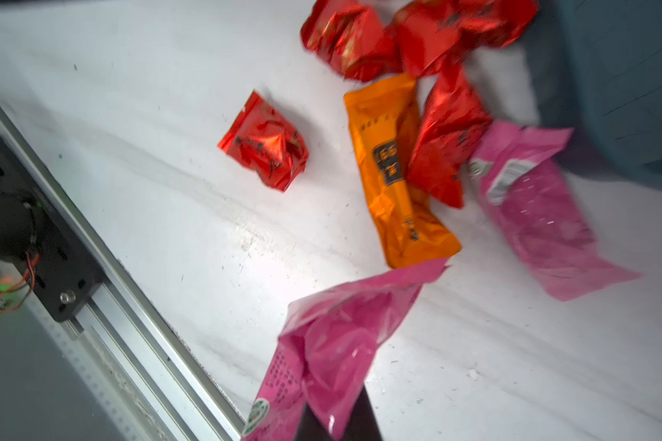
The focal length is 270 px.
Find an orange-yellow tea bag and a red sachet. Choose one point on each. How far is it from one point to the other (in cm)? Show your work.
Orange-yellow tea bag: at (383, 109), depth ≈ 19.5 cm
Red sachet: at (343, 33), depth ≈ 17.8 cm
Offset across the image ≈ 5.0 cm
Depth offset = 19.5 - 17.8 = 1.7 cm
Straight-line distance = √(offset across the image² + depth offset²) = √(5.0² + 1.7²) = 5.3 cm
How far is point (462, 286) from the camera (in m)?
0.209
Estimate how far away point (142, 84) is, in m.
0.249
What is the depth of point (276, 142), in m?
0.190
